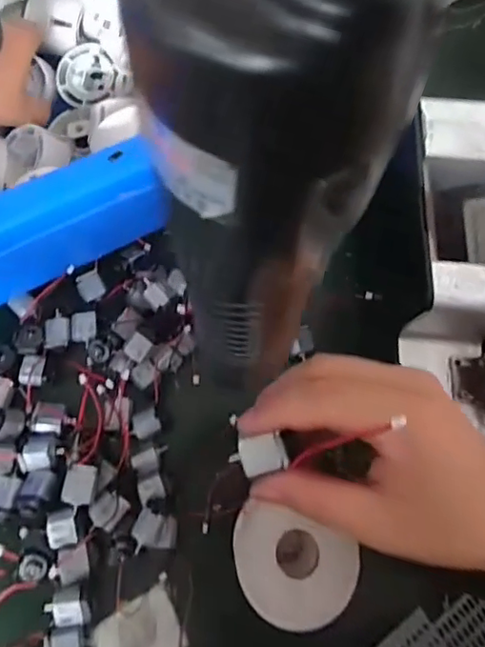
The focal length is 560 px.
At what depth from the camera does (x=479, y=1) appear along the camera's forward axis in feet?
1.542

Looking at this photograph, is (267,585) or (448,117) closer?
(448,117)

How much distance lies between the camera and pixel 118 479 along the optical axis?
0.378m

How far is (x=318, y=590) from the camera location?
0.321m

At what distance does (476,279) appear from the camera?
0.912 feet

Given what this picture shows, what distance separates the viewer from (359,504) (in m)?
0.235

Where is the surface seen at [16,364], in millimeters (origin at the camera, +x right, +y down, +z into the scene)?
(-151, 21, 391)

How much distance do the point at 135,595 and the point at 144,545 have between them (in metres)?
0.034

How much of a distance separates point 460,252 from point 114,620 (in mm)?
293

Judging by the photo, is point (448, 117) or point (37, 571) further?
point (37, 571)

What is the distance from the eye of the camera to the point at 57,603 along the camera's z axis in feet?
1.199

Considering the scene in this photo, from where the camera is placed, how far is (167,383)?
0.420m

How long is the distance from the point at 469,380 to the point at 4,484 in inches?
11.26

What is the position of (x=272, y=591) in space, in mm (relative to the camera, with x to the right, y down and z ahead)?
(15, 127, 325)

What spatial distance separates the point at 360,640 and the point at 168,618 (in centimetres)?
11.7

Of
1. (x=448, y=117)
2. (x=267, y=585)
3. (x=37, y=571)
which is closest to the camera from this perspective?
(x=448, y=117)

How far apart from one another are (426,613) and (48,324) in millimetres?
293

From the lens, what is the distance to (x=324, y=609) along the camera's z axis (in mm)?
319

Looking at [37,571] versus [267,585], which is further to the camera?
[37,571]

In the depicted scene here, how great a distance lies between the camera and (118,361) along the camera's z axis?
0.393m

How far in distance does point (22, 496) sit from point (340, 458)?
21.4cm

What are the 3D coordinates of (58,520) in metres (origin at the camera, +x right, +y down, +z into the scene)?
(-0.107, 0.107, 0.365)

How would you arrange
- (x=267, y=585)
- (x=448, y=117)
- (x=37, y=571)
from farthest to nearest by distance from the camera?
(x=37, y=571) → (x=267, y=585) → (x=448, y=117)
